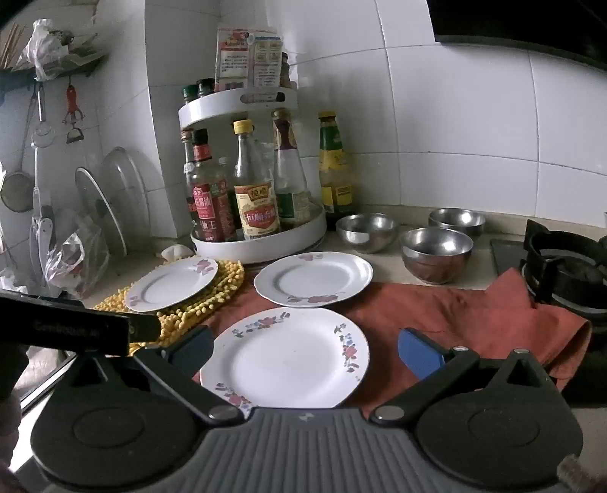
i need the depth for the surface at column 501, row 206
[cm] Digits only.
51.0

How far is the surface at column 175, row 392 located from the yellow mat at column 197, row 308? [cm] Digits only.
34.2

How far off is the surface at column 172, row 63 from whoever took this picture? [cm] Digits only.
50.0

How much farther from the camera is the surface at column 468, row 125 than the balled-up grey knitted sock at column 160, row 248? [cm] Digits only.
no balled-up grey knitted sock in this image

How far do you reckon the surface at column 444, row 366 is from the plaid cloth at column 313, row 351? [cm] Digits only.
not in view

